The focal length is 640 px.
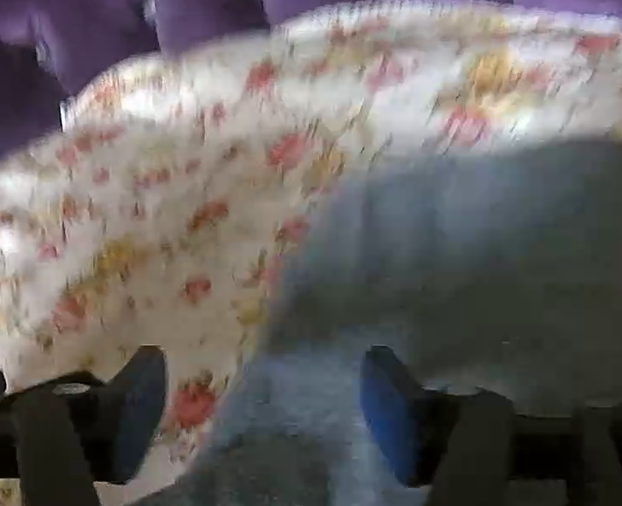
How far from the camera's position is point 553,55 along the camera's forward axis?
305mm

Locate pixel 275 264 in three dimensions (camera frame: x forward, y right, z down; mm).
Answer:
(289, -16, 5)

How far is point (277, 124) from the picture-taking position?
35.0 centimetres

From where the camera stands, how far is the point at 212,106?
389 millimetres

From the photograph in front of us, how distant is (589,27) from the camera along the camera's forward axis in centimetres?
32.4

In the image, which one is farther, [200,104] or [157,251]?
[200,104]

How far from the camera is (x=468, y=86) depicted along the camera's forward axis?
1.001ft

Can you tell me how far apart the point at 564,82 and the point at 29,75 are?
437 mm

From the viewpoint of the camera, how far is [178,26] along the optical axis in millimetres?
487

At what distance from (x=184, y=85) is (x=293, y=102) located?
0.349 ft

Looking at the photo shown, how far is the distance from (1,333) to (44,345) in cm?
4.0

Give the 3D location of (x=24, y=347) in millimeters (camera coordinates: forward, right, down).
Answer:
(310, -150, 51)

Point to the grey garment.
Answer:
[599, 287]

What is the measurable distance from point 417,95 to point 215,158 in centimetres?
12.2

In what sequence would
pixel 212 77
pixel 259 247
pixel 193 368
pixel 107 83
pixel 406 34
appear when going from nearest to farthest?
pixel 193 368, pixel 259 247, pixel 406 34, pixel 212 77, pixel 107 83

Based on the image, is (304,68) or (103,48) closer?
(304,68)

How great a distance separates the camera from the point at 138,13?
19.35 inches

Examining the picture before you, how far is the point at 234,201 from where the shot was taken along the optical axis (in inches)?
12.91
